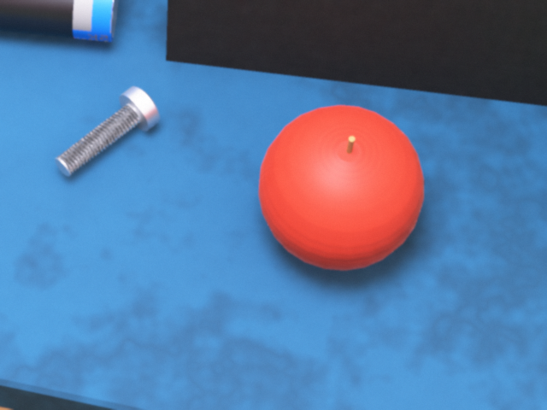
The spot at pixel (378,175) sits 71.7 centimeters from the camera.
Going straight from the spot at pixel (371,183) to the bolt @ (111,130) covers 12.2 centimeters.
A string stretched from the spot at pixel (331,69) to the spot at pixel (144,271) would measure 12.4 centimeters.
